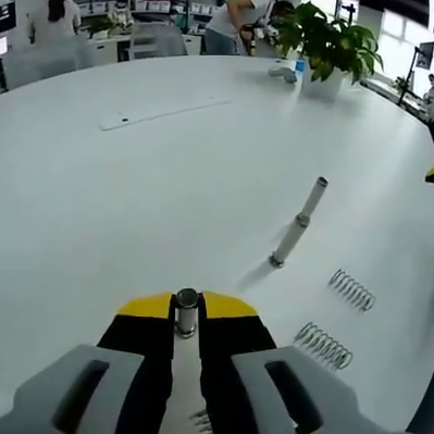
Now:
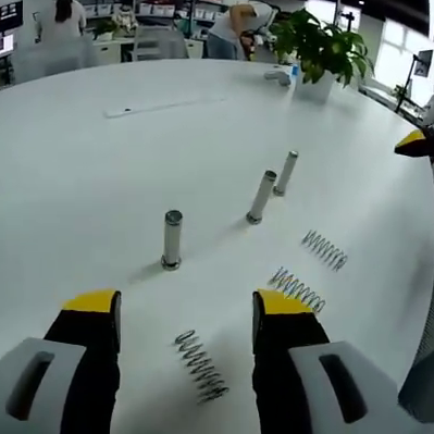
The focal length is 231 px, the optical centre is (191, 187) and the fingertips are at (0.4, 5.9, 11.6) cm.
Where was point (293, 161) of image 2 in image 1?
[321, 190]
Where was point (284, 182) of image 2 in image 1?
[309, 212]
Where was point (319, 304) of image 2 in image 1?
[345, 356]
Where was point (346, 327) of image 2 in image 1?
[369, 376]
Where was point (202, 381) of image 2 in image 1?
out of view
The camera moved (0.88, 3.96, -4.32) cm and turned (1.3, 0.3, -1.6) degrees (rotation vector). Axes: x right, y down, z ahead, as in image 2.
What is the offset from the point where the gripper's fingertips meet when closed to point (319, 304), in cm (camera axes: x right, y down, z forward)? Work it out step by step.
In image 1: (345, 356)
Lens distortion: too large to triangulate
Depth ≈ 15.7 cm
Right of the camera ≈ 10.9 cm
Down from the camera ≈ 10.0 cm
Offset = (right, down, depth) - fingertips = (10.9, 10.0, 15.7) - (0.4, 5.9, 11.6) = (10.5, 4.1, 4.1) cm
Would the fingertips close on that exact spot? no
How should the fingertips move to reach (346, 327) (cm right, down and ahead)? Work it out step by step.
In image 1: (369, 376)
Lens distortion: too large to triangulate
Depth ≈ 13.6 cm
Right of the camera ≈ 13.2 cm
Down from the camera ≈ 12.0 cm
Offset = (right, down, depth) - fingertips = (13.2, 12.0, 13.6) - (0.4, 5.9, 11.6) = (12.8, 6.1, 2.0) cm
Would the fingertips close on that exact spot? no
